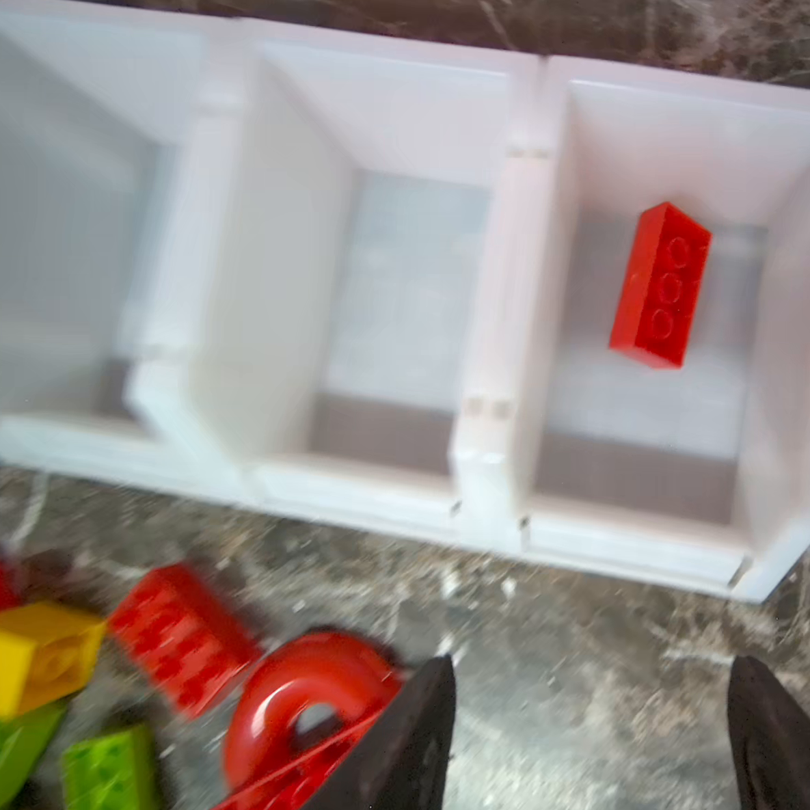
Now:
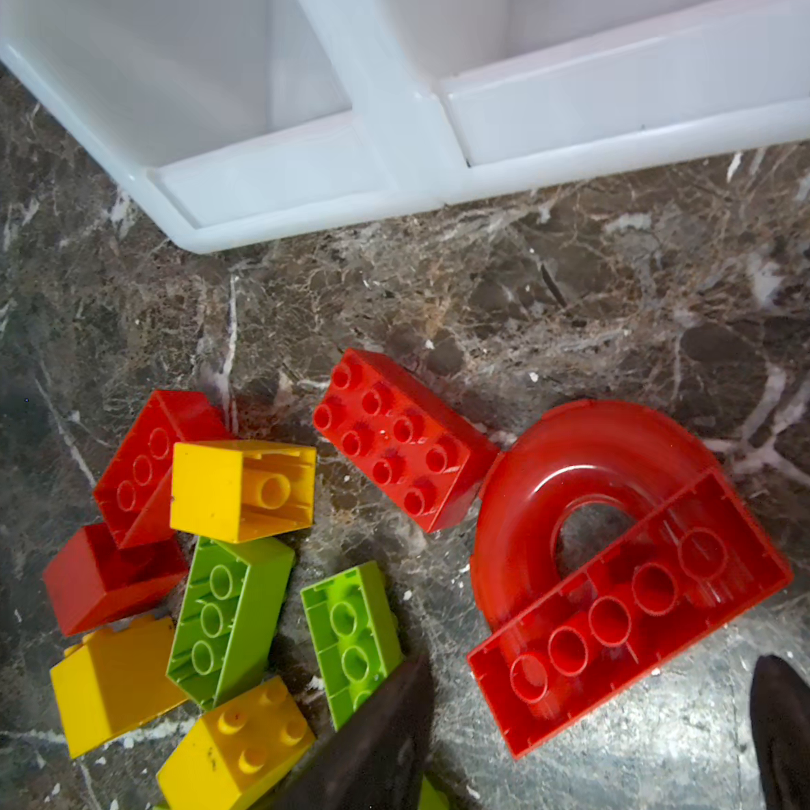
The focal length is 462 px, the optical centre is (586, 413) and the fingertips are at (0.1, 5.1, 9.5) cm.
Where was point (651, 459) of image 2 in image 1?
[362, 684]
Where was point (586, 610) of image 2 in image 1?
[295, 785]
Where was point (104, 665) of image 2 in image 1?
out of view
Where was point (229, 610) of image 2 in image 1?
out of view
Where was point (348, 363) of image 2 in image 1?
[150, 583]
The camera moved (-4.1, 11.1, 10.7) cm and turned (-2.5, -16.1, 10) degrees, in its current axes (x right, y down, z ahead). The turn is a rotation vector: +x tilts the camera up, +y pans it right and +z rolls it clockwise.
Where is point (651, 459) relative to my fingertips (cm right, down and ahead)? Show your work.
Match in image 1: (362, 684)
Lens distortion: small, but non-square pixels can throw off triangulation
Depth ≈ 13.1 cm
Right of the camera = (x - centre x) * depth / focal length = (651 - 586) * 13.1 / 462 = 1.8 cm
Down from the camera = (y - centre y) * depth / focal length = (459 - 413) * 13.1 / 462 = 1.3 cm
Offset = (right, down, depth) - fingertips = (1.8, 1.3, 13.1) - (0.1, 5.1, 9.5) = (1.7, -3.8, 3.6) cm
Between the fingers? no
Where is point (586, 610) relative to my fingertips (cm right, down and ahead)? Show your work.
Match in image 1: (295, 785)
Lens distortion: small, but non-square pixels can throw off triangulation
Depth ≈ 13.3 cm
Right of the camera ≈ 0.0 cm
Down from the camera ≈ 5.3 cm
Offset = (right, down, depth) - fingertips = (0.0, 5.3, 13.3) - (0.1, 5.1, 9.5) = (-0.1, 0.2, 3.8) cm
Between the fingers? no
